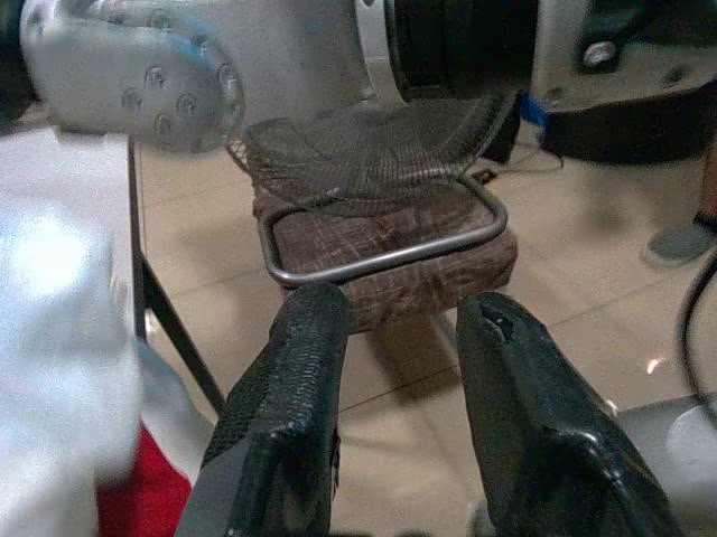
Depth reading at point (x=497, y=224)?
74.6 centimeters

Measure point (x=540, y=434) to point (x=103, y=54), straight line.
14.6 centimeters

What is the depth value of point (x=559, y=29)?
10.6 centimeters

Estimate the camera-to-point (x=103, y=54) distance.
13.0 centimeters

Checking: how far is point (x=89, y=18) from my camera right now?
12.6 centimeters

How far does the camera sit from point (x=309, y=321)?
7.9 centimeters

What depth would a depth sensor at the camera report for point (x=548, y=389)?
6.5 centimeters

